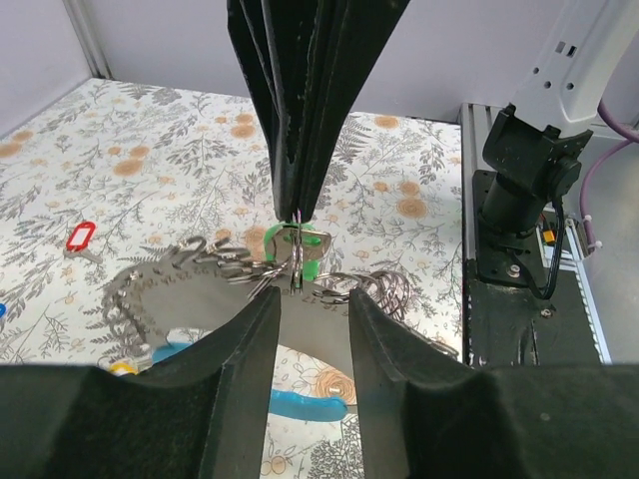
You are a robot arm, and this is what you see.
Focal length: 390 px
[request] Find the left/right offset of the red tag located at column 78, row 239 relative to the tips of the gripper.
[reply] To be in line with the red tag located at column 78, row 239, the fingertips should slide 11.2 inches to the left.
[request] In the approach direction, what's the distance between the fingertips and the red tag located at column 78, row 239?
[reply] Projected onto the approach axis, the distance from the fingertips to the red tag located at column 78, row 239 comes to 8.5 inches.
